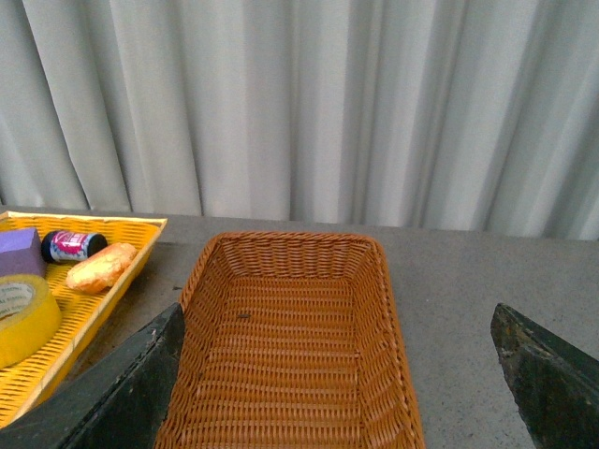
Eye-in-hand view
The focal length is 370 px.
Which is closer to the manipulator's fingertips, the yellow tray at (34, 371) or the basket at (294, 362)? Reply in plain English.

Between the yellow tray and the basket at (294, 362), the closer to the fingers is the basket.

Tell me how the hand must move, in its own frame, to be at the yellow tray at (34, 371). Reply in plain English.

In the end effector's own frame, reaching the yellow tray at (34, 371) takes a move of 300 mm to the left, 268 mm down and 195 mm forward.

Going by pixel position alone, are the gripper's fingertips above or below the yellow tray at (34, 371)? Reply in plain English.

The gripper's fingertips appear above the yellow tray at (34, 371) in the camera image.

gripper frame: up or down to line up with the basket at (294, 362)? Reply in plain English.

To aim directly at the basket at (294, 362), the end effector must shift, in its own frame, down.

